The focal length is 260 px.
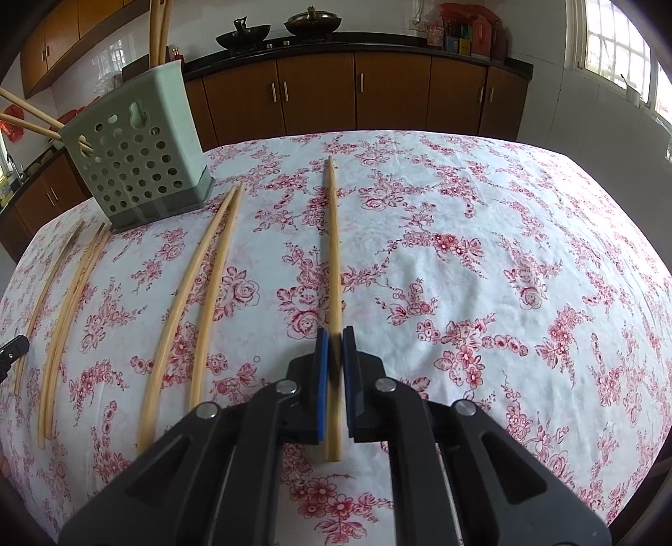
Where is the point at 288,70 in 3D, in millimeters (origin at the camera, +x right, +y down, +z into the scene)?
(-217, -949, 915)

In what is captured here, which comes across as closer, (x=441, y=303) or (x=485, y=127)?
(x=441, y=303)

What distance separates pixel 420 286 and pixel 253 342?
99mm

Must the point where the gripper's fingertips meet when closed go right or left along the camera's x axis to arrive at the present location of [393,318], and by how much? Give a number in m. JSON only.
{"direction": "right", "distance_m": 0.030}

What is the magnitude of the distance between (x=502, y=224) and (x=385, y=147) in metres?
0.164

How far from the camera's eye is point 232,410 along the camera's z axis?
0.071m

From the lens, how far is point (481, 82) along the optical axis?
97.7cm

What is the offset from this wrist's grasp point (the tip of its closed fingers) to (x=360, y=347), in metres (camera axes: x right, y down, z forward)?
(0.012, 0.000, -0.005)

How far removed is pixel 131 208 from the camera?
0.191m

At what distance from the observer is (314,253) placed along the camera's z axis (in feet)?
0.547

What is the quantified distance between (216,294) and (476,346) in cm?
15.3

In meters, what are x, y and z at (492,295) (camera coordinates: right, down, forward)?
(0.097, 0.013, 0.138)

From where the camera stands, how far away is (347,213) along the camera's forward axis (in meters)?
0.193

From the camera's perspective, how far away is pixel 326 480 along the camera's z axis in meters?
0.084

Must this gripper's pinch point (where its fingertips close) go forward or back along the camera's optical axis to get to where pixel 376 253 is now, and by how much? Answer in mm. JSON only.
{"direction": "forward", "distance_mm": 35}

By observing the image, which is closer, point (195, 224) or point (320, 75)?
point (195, 224)

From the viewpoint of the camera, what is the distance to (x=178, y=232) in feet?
0.627

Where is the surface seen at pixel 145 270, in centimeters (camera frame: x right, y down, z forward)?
(-15.0, -0.3, 16.5)

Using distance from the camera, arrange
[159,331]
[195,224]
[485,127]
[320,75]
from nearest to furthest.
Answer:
[159,331] < [195,224] < [320,75] < [485,127]

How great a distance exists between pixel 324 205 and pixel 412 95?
4.271 feet

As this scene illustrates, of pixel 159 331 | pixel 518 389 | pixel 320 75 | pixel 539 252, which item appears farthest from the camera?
pixel 320 75

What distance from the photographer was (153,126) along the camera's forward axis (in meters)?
0.140

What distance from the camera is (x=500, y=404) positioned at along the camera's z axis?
97 millimetres

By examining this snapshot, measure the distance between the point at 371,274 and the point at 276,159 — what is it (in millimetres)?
188

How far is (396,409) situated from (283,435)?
0.114 ft

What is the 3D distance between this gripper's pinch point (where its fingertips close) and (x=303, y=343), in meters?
0.017

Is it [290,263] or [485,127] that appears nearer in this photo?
[290,263]
